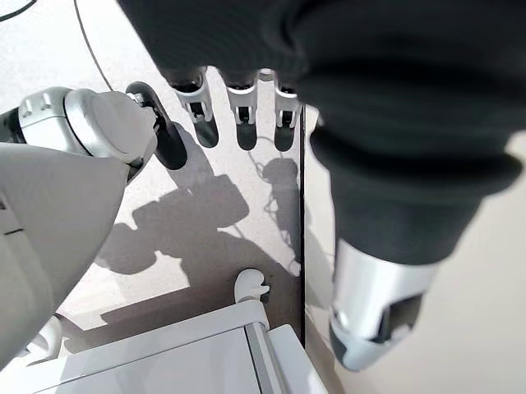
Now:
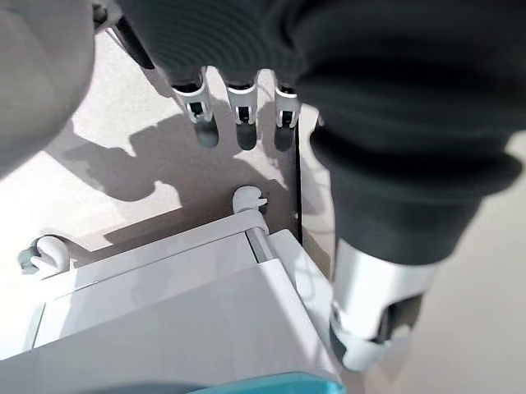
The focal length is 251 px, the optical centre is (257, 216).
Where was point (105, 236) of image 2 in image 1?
[102, 316]
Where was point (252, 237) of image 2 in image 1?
[252, 336]
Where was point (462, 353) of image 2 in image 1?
out of view
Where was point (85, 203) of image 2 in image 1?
[89, 282]
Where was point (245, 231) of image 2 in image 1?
[244, 326]
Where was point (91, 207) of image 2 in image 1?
[94, 286]
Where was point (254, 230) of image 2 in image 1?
[254, 325]
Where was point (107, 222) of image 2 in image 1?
[106, 301]
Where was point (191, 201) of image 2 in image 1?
[193, 283]
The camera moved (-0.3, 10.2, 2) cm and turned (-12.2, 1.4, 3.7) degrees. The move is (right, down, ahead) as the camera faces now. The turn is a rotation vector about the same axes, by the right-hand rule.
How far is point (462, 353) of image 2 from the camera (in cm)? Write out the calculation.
In image 1: out of view, so can't triangulate
Depth ≈ 42.2 cm
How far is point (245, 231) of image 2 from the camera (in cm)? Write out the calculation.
In image 1: (244, 326)
Lens distortion: small
Corrected for the turn = (244, 326) rotated by (12.2, -1.4, -3.7) degrees = (244, 268)
Disparity in y = 268 - 231 = 37 px
Pixels from centre = 268 - 216 = 52 px
Depth = (focal length * move down - pixels from centre * move ahead) / disparity = (251 * 10.2 - 52 * 2) / 37 = (2560.2 - 104) / 37 = 2456.2 / 37 = 66.4 cm
